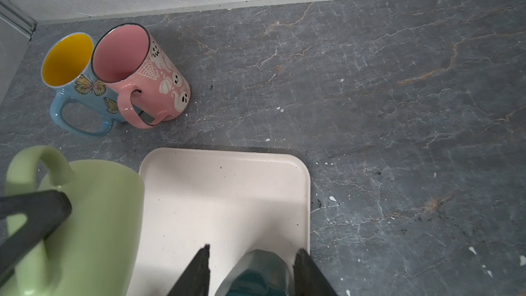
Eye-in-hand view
Operator: Starting from the current fingertip position, how should the arm move in the gripper frame to reach the teal mug at column 254, row 288? Use centimetres. No need to be exact. Return JSON. Use signs: + is right and down and forward.
Robot: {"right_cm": 0, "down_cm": 9, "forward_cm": 4}
